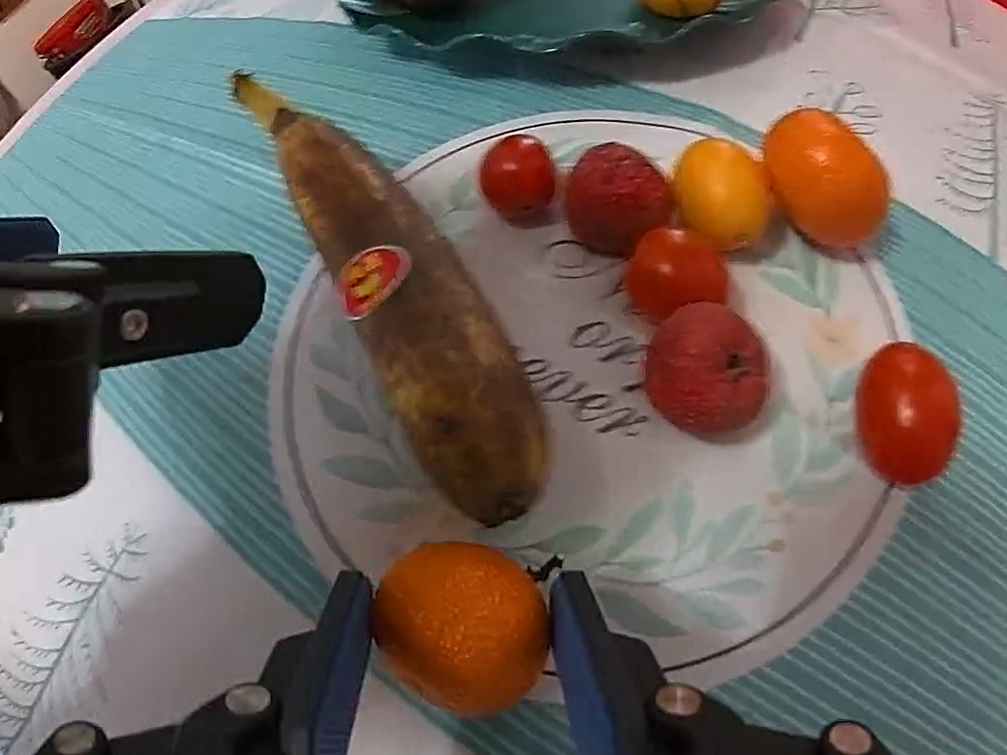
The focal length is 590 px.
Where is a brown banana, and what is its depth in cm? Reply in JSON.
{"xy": [419, 338], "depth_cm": 13.5}
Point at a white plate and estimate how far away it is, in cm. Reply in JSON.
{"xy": [748, 619], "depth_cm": 12.9}
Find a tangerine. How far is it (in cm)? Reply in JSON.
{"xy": [462, 627], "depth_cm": 10.4}
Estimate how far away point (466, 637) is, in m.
0.10
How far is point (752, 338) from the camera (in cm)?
12.9
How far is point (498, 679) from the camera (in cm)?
10.6
